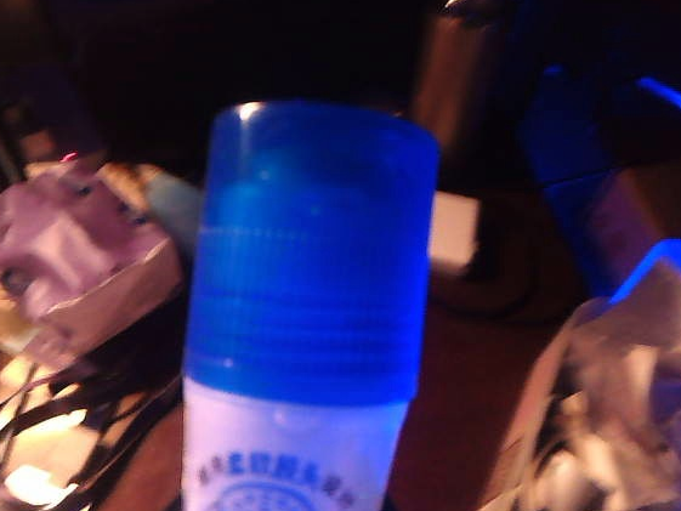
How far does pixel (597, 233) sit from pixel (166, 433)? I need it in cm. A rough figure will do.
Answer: 48 cm
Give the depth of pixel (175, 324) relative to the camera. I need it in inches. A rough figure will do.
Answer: 18 in
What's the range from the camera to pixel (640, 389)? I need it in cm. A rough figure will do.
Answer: 36 cm
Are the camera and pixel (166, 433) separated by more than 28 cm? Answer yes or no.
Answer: yes
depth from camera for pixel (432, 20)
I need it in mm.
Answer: 457 mm
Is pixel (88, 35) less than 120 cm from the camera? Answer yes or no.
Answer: yes
